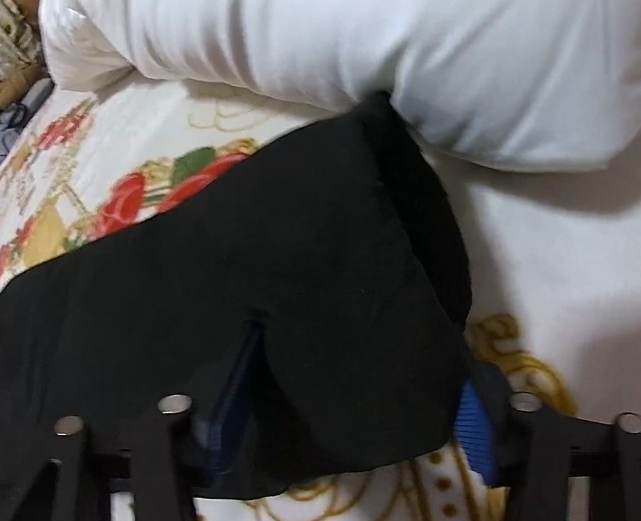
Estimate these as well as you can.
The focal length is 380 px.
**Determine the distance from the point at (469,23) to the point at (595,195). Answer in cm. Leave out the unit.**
10.1

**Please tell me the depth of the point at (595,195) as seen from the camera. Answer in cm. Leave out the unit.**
13.7

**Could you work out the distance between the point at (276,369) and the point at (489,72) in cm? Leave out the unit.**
11.6

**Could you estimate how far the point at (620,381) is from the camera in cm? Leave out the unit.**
10.3

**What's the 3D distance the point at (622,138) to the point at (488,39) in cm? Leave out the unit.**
6.2

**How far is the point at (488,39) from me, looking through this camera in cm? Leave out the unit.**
9.4

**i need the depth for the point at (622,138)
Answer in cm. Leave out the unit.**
9.8

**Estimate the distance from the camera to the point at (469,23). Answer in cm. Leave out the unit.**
9.3

